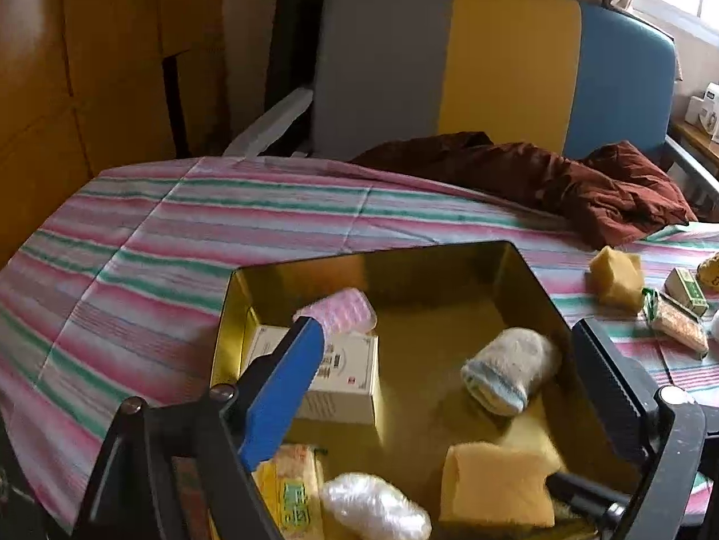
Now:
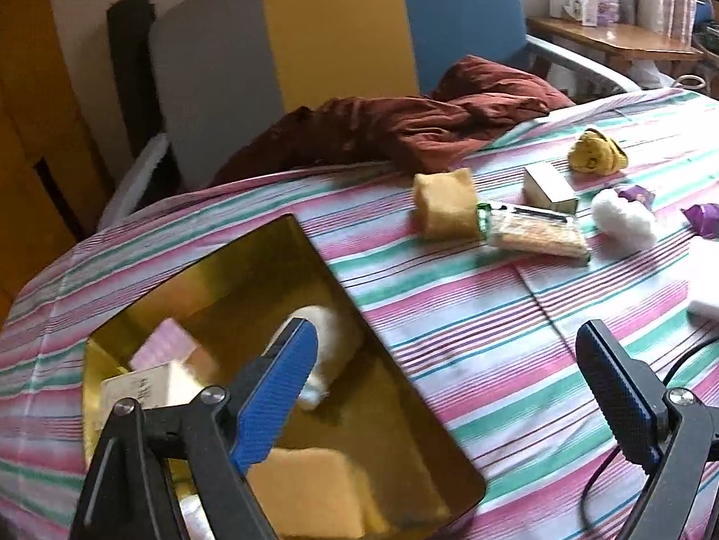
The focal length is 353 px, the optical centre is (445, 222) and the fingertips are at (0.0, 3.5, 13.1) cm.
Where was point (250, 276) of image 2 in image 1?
[434, 278]
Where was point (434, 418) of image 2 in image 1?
[608, 447]
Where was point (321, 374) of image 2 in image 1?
[528, 388]
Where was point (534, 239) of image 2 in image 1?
[679, 329]
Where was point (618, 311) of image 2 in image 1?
[714, 399]
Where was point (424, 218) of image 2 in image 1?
[604, 285]
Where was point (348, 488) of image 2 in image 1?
[545, 487]
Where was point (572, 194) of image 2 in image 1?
[704, 302]
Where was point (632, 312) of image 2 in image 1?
out of view
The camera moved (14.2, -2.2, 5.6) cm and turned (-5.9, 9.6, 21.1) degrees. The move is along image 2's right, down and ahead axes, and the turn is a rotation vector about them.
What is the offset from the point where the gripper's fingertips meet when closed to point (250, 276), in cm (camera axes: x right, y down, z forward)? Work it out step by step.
Same point in image 1: (434, 278)
Lens distortion: too large to triangulate
Depth: about 30.4 cm
Right of the camera: about -19.0 cm
Down from the camera: about 5.3 cm
Offset = (right, down, depth) - fingertips = (-19.0, 5.3, 30.4) - (0.0, 3.5, 13.1) = (-19.0, 1.8, 17.3) cm
Between the fingers? no
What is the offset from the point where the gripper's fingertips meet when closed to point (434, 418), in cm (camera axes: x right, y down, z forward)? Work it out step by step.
Same point in image 1: (608, 447)
Lens distortion: too large to triangulate
Depth: about 17.1 cm
Right of the camera: about -0.6 cm
Down from the camera: about 10.6 cm
Offset = (right, down, depth) - fingertips = (-0.6, 10.6, 17.1) - (0.0, 3.5, 13.1) = (-0.6, 7.1, 4.0) cm
Between the fingers? no
